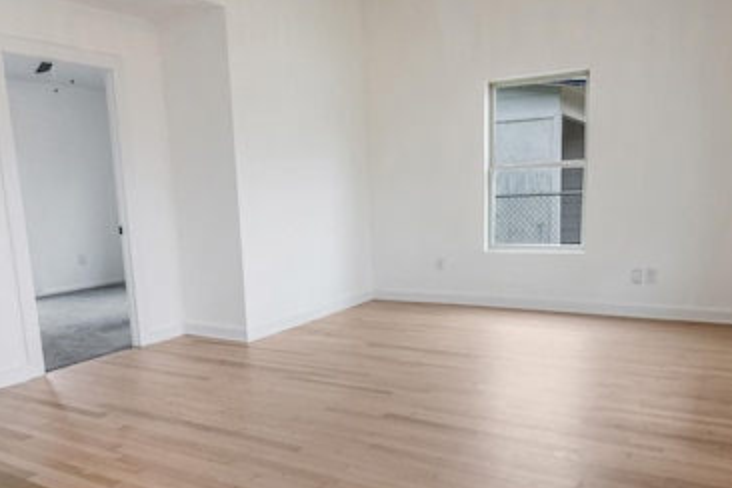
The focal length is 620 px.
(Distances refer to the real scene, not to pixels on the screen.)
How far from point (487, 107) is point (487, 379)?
300cm

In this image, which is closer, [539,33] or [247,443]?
[247,443]

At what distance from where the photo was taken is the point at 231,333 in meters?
4.97

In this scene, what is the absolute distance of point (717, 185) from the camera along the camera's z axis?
16.2 ft

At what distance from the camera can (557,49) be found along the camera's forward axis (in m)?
5.46

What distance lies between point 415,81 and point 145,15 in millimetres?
2483

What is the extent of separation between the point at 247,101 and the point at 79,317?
3.00 m

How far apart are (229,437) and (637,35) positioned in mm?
4442

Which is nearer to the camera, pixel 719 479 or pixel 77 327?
pixel 719 479

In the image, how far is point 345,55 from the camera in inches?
237

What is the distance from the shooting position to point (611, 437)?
277 cm

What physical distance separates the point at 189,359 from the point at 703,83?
446 cm

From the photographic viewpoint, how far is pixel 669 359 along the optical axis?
158 inches

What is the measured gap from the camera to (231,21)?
4.68 m

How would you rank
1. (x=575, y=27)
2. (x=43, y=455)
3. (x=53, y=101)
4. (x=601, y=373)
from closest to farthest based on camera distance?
(x=43, y=455) < (x=601, y=373) < (x=575, y=27) < (x=53, y=101)

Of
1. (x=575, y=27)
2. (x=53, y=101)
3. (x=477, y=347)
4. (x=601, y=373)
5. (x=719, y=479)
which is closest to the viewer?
(x=719, y=479)

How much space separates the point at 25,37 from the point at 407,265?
147 inches

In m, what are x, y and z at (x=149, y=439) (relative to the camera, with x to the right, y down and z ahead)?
(-1.06, 0.96, 2.96)

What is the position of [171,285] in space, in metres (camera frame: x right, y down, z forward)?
(-1.61, 0.35, 5.13)

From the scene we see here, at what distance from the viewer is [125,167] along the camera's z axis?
15.6ft

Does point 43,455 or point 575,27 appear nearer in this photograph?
point 43,455

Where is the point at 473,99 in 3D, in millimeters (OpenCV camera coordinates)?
(992, -1313, 5881)

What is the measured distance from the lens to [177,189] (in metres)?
5.12
